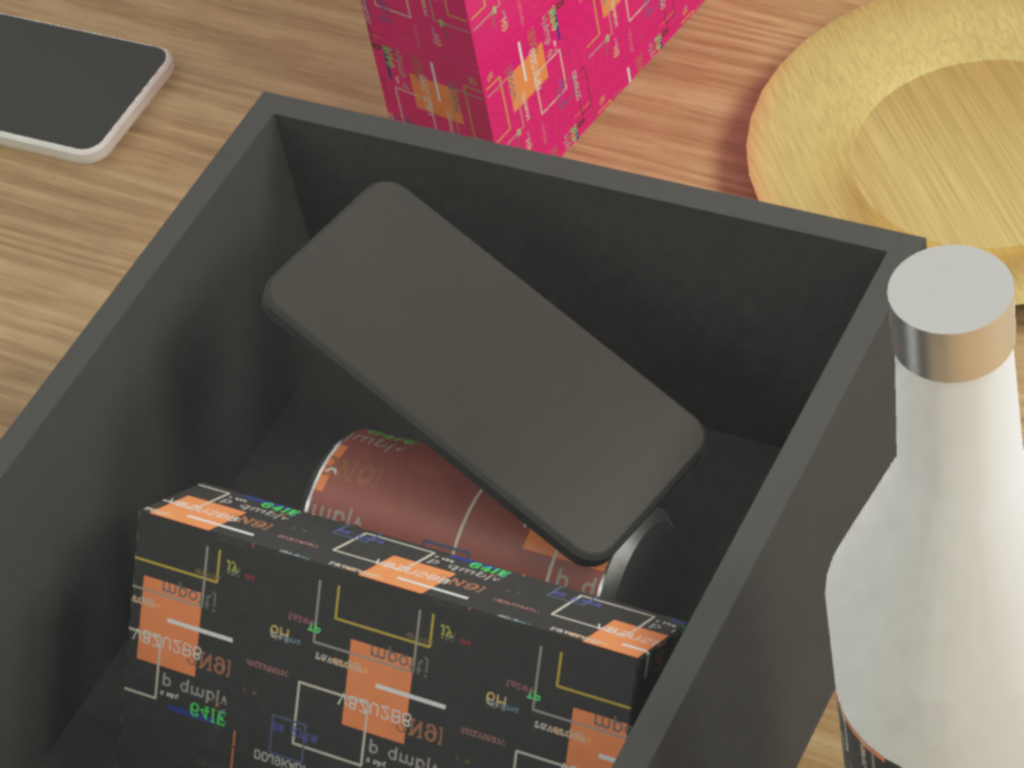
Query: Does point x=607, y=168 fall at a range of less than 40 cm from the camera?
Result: nope
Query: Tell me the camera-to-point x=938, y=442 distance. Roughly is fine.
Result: about 69 cm
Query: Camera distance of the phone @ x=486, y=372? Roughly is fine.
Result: about 95 cm
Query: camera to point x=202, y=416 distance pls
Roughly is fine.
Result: about 104 cm
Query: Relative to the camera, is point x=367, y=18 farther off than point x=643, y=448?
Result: yep
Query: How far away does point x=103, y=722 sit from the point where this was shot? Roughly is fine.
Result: about 101 cm
